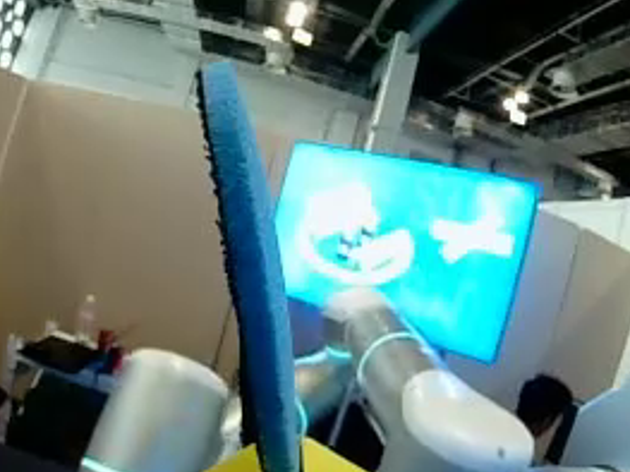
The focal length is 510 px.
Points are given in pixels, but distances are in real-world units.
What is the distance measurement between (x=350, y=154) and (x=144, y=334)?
1295 millimetres

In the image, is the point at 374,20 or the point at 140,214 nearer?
the point at 140,214

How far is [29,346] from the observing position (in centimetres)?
172.4

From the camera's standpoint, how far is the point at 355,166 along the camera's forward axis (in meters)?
2.013

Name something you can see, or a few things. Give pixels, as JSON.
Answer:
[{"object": "insole", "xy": [250, 262]}]

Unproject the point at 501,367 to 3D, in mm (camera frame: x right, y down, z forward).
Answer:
(881, 612, 2210)

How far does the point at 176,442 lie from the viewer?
364 millimetres

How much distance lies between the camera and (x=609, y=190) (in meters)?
7.384

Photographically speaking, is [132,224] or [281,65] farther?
[281,65]

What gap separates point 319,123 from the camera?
24.975ft

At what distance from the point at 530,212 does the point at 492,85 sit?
607.2 cm

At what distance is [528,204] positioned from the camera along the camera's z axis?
1.617m

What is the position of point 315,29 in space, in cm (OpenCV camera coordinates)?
(2.2, -305.0, 707.9)

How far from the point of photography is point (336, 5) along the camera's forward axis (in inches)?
249.96

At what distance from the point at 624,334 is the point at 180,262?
2.504 m

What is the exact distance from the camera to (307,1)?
5841mm

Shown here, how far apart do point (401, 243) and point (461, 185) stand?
30.8cm

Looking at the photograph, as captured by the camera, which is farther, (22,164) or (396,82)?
(396,82)
